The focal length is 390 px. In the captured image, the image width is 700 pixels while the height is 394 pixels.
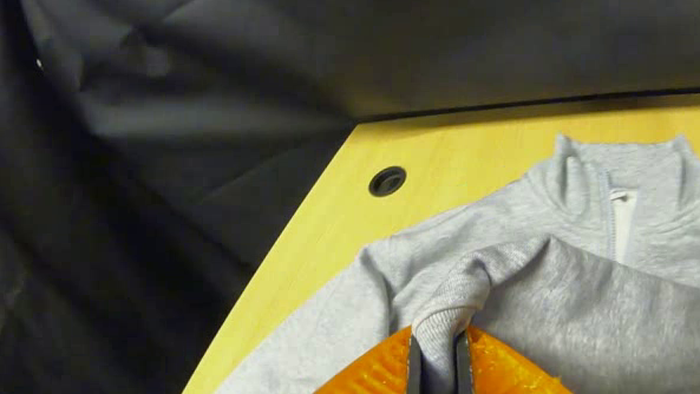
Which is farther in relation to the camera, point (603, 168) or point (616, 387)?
point (603, 168)

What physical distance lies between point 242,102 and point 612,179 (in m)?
0.530

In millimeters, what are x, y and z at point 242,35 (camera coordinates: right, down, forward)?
(-157, -241, 462)

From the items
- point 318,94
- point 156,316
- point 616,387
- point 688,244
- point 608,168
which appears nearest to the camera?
point 616,387

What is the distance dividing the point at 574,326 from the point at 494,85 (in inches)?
14.33

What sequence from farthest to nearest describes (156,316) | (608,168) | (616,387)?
(156,316) → (608,168) → (616,387)

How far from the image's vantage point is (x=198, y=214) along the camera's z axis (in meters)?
0.764

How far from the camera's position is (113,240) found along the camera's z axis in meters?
0.740

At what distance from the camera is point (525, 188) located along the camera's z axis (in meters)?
0.341

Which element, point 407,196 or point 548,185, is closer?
point 548,185

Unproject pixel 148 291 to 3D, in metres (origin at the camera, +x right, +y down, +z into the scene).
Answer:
(-0.524, 0.276, 0.840)

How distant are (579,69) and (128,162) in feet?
2.536

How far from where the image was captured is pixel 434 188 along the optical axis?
1.508 ft

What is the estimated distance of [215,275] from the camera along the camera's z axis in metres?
0.867

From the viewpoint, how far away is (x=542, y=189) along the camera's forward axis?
1.077 feet

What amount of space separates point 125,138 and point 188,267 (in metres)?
0.373

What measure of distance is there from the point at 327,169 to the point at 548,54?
1.297ft

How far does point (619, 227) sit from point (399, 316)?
0.722 feet

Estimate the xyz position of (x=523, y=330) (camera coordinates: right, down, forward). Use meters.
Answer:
(0.072, 0.069, 0.144)

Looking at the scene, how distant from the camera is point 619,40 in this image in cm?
28.4

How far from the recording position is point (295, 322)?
388 millimetres

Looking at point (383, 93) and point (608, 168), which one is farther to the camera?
point (383, 93)

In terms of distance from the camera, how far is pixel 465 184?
434 millimetres
